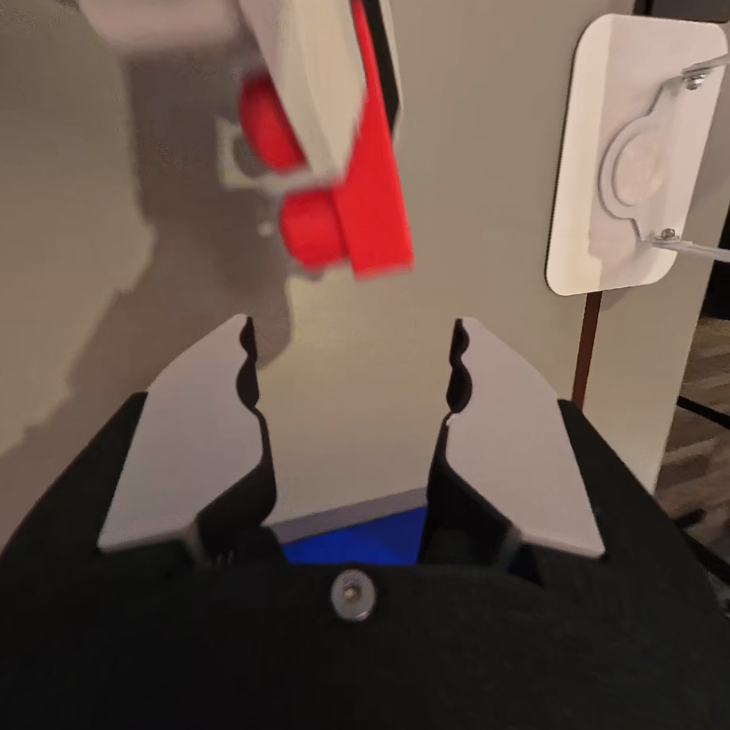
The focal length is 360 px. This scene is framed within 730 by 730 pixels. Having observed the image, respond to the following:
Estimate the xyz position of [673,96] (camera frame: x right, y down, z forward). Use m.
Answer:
(0.273, -0.239, 0.315)

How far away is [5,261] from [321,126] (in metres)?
0.266

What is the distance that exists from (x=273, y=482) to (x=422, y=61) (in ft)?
1.015

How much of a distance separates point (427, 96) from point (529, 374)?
26.2 centimetres

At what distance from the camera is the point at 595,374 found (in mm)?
431

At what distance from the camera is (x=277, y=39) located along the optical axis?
0.066 m

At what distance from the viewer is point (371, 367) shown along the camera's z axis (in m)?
0.337

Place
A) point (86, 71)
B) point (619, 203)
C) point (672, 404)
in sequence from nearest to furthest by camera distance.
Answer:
point (86, 71) < point (619, 203) < point (672, 404)

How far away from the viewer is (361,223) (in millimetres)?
101

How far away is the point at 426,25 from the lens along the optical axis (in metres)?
0.243

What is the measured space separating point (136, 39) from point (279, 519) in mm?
372

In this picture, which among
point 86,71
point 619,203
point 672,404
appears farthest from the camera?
point 672,404

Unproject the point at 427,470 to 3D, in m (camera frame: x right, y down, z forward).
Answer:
(0.012, 0.020, 0.073)

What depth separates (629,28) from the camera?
283 millimetres

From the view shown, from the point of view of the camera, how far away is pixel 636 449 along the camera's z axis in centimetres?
51.0

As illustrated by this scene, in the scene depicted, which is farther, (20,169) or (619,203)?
(619,203)

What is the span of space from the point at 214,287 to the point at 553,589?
27.1cm

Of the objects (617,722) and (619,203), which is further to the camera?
(619,203)

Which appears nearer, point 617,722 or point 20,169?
point 617,722

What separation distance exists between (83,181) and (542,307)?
393mm

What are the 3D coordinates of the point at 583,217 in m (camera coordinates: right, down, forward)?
(0.206, -0.140, 0.340)

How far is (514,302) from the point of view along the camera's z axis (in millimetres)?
358

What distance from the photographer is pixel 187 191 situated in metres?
0.239
